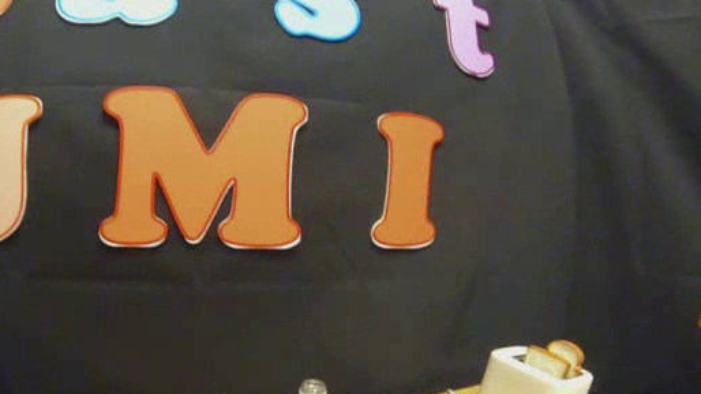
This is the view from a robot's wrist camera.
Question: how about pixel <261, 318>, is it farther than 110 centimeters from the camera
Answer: No

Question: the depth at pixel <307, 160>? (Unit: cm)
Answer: ~81.2 centimeters

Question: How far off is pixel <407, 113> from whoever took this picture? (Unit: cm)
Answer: ~90.7 centimeters

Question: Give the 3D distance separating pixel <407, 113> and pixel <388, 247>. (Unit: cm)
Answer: ~31.5 centimeters

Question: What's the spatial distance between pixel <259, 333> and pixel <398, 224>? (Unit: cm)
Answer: ~37.4 centimeters

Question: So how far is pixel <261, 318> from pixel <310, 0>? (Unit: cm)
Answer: ~72.7 centimeters

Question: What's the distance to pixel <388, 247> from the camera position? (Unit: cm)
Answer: ~89.4 centimeters

